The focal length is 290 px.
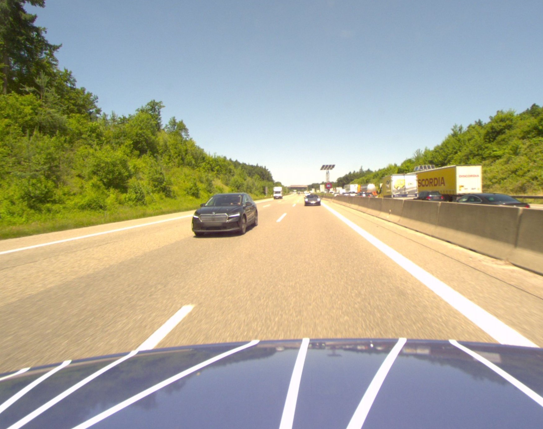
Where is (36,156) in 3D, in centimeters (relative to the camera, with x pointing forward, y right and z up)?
(2292, -1681, 433)

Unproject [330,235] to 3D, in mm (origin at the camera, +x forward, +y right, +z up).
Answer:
(10449, 2246, -769)

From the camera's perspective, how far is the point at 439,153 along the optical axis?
67954 mm

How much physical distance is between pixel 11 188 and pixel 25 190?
1135 mm

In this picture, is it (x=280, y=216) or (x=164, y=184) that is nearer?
(x=280, y=216)

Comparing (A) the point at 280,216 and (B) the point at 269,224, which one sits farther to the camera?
(A) the point at 280,216

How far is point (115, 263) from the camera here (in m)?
7.93

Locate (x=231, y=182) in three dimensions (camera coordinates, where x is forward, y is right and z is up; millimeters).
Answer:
(77101, -9977, 8694)

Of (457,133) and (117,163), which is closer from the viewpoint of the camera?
(117,163)

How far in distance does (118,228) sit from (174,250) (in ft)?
29.9

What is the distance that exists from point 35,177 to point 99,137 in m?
20.3

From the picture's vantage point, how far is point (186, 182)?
44655mm

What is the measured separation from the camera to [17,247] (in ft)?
38.0

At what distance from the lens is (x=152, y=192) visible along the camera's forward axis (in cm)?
3259

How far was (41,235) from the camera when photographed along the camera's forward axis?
1454 cm

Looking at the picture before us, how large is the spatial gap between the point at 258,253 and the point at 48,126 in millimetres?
31953

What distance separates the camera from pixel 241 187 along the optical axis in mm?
75873

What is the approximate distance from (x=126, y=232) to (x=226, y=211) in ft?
21.3

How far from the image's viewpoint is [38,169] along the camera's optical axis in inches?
803

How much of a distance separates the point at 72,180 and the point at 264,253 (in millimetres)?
25351

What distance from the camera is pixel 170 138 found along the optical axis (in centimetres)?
5467

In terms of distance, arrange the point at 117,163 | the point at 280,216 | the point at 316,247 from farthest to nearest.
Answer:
the point at 117,163, the point at 280,216, the point at 316,247

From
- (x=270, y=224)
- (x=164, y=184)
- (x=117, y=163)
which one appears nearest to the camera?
(x=270, y=224)
